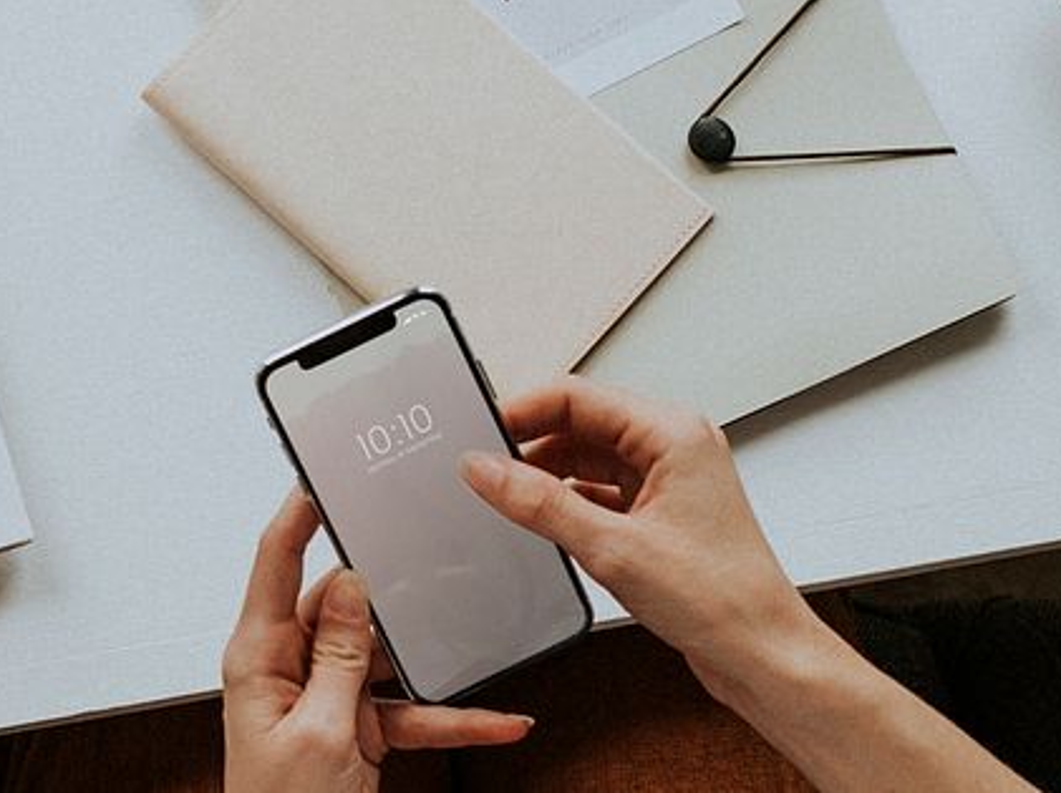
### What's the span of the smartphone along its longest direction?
Based on the photo, the length of the smartphone is estimated at 5.2in.

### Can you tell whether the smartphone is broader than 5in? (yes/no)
no

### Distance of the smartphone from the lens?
Seen from the camera, the smartphone lies at a depth of 31.1in.

